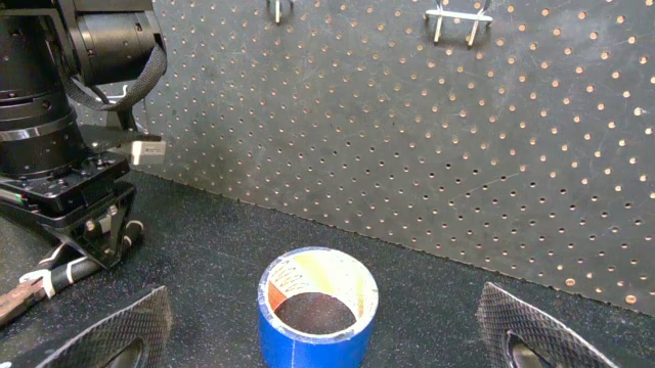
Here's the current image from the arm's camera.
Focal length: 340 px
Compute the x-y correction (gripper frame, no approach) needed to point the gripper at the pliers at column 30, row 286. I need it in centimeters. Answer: Aligning the claw with the pliers at column 30, row 286 in the gripper's frame takes 24.1cm left and 12.4cm down.
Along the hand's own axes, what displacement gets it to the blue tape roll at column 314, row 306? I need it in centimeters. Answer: Move the gripper 1.2cm left, 15.9cm down and 13.7cm forward.
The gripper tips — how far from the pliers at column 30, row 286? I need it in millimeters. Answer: 297mm in a straight line.
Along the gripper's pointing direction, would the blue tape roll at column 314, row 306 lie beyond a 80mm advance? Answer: yes
